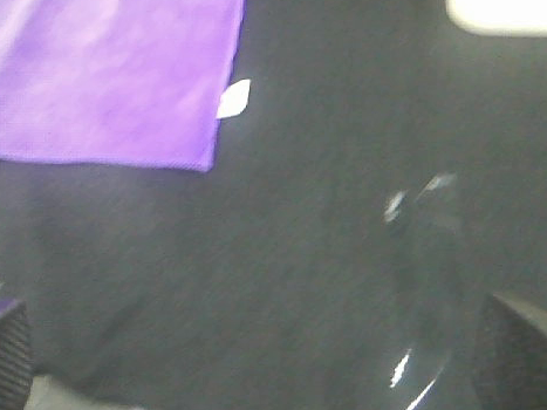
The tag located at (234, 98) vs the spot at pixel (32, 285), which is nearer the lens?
The spot at pixel (32, 285).
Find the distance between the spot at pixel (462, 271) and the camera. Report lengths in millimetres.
362mm.
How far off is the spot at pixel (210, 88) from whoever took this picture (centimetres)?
45cm.
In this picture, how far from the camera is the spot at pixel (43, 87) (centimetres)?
46cm.
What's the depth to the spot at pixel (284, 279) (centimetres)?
37cm.
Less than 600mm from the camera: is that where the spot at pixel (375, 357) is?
Yes.
